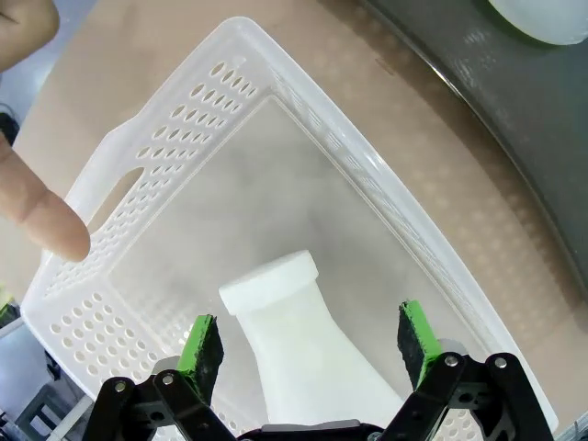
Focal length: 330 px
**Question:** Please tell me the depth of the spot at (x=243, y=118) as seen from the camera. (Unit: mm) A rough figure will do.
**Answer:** Around 181 millimetres

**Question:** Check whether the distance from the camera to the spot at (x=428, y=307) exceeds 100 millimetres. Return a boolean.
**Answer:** True

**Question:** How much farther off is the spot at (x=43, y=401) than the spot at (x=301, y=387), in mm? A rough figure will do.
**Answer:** Around 1385 millimetres

